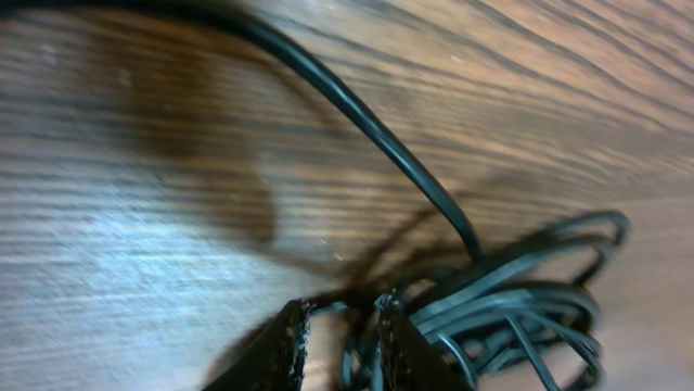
In the actual world, the spot at pixel 431,361 is how far from the spot at pixel 206,51 (centimeters)? A rough figure will do.

8 centimeters

From the camera, how far is the spot at pixel 154,247 (centimeters)? A rough figure will do.

10 centimeters

distance from camera to the spot at pixel 52,203 (centimeters)? A rough figure will do.

8 centimeters

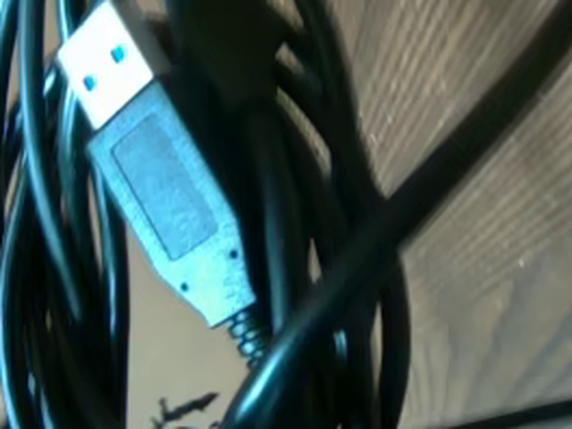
In the actual world, the spot at pixel 445,319 is how far from the spot at pixel 534,18 (centimeters)? A rough figure will do.

17 centimeters

From the camera, how far is the spot at pixel 449,419 (centimeters)? A rough figure will do.

36 centimeters

distance from camera to the spot at pixel 378,63 (centimeters)? A rough figure will do.

23 centimeters

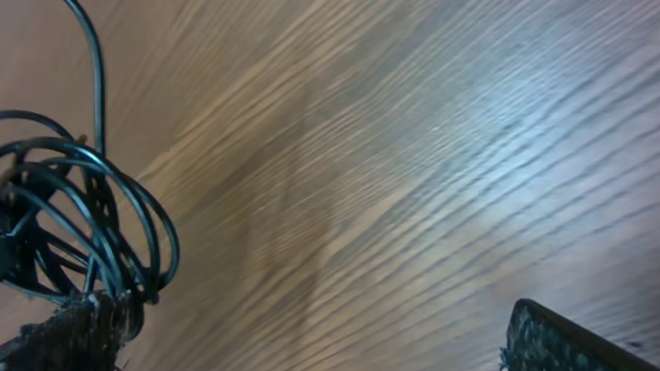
In the actual world, the spot at pixel 295,140 is how far from the spot at pixel 367,152 (centimeters)? A rough figure will do.

7 centimeters

From the camera, how far is the spot at pixel 183,163 (centimeters)? A rough figure will do.

38 centimeters

distance from camera to the spot at pixel 113,274 (centimeters)? A rough figure will do.

18 centimeters

